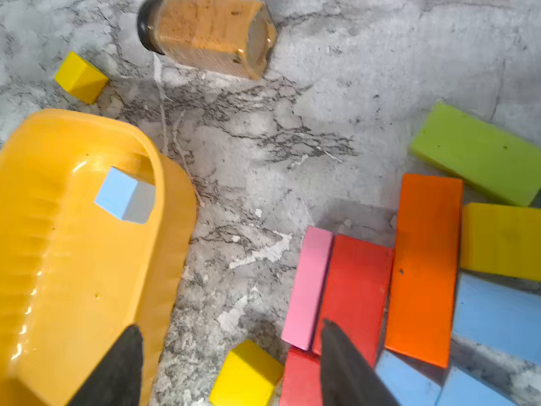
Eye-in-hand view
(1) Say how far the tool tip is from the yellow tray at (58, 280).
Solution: approx 25.6 centimetres
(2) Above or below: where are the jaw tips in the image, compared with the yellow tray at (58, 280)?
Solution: below
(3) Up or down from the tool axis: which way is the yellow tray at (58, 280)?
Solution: down
